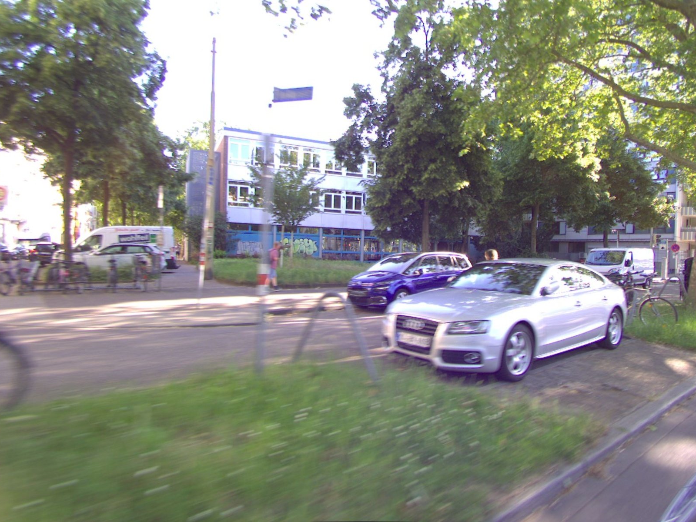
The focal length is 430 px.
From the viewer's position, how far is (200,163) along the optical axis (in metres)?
40.5

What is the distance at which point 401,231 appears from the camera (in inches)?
1019

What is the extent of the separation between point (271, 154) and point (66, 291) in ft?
39.0

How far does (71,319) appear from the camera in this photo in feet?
28.8

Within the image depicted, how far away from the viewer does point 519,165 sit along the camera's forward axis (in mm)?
28343

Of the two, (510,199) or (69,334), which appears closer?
(69,334)

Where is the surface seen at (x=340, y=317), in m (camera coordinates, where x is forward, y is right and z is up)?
(10.42, -0.17, -1.31)

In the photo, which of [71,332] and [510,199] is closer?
[71,332]

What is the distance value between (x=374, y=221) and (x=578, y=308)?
715 inches

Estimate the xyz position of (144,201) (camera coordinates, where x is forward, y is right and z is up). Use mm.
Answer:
(29905, -13784, 3897)

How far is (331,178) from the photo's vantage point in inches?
1692

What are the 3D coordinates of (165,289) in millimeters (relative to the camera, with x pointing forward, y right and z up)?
(14033, -5808, -879)

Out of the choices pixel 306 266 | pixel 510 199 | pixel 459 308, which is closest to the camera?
pixel 459 308

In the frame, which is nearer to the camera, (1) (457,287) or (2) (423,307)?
(2) (423,307)

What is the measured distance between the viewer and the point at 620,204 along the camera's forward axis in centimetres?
3567

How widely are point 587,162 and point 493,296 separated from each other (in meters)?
23.4

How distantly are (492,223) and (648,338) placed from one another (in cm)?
2563

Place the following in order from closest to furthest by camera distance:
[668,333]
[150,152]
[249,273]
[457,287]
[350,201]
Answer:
[457,287], [668,333], [249,273], [150,152], [350,201]

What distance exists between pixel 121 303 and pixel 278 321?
4646 mm

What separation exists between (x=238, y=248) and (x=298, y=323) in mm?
32348

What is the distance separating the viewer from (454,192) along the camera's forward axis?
21206 millimetres

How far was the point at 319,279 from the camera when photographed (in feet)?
55.0

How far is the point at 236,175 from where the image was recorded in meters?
39.5
